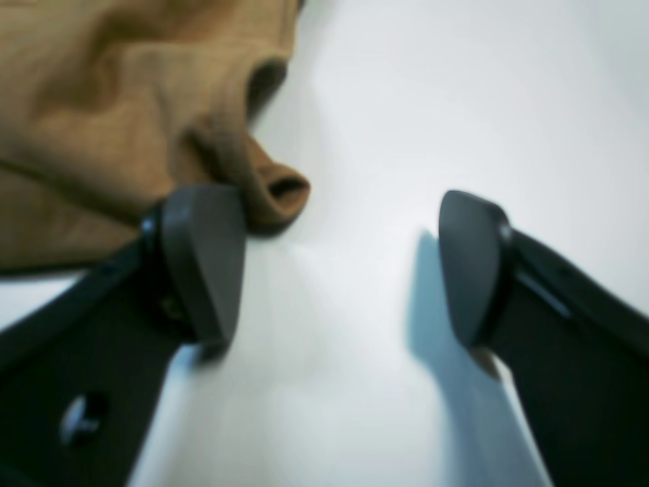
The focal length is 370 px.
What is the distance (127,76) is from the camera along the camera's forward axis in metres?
0.118

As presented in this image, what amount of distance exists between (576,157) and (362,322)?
0.338 feet

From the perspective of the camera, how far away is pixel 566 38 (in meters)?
0.168

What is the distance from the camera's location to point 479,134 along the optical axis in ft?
0.464

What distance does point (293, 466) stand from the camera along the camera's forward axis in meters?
0.100

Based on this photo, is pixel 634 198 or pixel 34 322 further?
pixel 634 198

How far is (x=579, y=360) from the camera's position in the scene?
0.060m

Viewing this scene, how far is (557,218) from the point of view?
0.125 metres

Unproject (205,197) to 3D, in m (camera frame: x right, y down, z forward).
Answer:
(-0.026, -0.010, 0.082)

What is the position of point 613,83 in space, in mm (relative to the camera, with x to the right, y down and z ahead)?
(126, -69, 154)

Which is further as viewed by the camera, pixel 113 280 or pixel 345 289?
pixel 345 289

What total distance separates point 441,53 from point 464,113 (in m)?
0.036

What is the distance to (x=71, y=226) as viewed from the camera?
10.9cm

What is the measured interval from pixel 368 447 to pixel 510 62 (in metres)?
0.163

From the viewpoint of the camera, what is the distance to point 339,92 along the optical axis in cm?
15.1

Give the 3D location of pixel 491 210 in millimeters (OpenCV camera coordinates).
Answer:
(36, -7, 78)

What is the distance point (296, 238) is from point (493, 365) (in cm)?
7.4

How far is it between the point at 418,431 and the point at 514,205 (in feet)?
0.270

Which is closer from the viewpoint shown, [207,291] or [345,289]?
[207,291]

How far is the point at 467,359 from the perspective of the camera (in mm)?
111

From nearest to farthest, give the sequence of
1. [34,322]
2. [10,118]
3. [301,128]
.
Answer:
[34,322] → [10,118] → [301,128]

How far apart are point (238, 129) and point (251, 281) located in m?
0.048

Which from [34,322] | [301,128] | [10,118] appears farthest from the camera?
[301,128]
